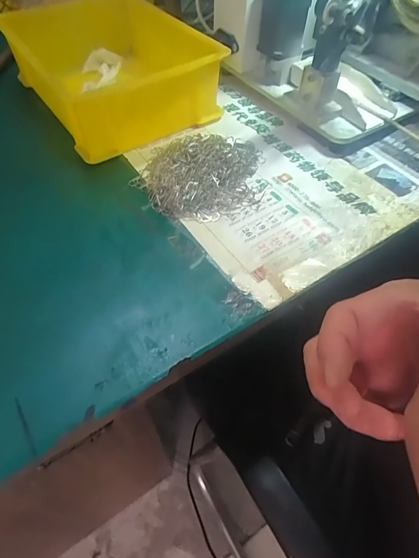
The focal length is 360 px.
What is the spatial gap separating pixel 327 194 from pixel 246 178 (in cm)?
8.1

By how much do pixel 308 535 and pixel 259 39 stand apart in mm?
508

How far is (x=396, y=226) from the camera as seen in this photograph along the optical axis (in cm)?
32.3

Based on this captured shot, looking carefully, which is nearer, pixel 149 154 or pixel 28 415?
pixel 28 415

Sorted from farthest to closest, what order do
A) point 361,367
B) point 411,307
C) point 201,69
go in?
point 201,69 > point 361,367 > point 411,307

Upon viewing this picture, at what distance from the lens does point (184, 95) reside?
0.37 m

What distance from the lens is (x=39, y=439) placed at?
0.721ft

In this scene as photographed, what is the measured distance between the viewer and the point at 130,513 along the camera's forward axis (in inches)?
32.26

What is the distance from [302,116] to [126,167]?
0.20 meters

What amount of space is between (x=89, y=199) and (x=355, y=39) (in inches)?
11.23

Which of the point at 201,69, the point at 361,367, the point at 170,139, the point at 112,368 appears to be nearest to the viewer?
the point at 361,367

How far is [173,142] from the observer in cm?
39.5

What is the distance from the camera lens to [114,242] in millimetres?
315

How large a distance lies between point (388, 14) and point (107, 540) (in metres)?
1.02

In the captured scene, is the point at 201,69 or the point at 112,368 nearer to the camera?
the point at 112,368

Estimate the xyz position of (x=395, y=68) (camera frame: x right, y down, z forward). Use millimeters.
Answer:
(216, -244, 414)

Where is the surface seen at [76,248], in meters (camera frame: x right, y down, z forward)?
(-0.112, -0.026, 0.308)

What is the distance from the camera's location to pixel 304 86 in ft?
1.24

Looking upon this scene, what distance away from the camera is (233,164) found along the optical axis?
357 millimetres

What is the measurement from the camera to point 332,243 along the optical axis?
31.2 centimetres

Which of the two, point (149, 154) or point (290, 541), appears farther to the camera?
point (149, 154)

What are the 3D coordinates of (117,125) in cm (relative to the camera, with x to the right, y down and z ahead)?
(-9.1, -15.2, 35.9)

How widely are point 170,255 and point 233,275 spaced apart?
56 millimetres
